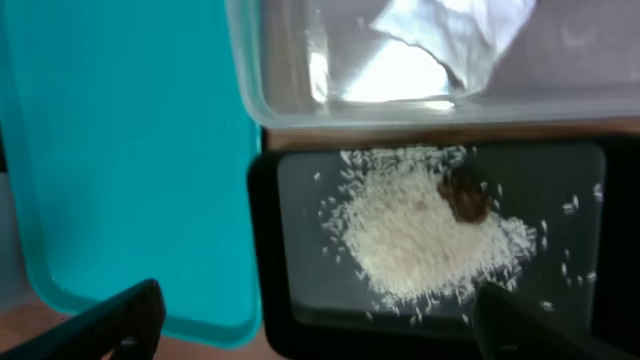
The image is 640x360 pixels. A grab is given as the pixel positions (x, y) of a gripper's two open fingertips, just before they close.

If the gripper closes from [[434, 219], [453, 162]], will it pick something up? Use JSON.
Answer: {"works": false, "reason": "slips"}

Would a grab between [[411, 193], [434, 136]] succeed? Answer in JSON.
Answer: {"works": false, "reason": "misses"}

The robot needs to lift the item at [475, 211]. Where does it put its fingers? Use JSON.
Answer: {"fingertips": [[453, 226], [481, 170]]}

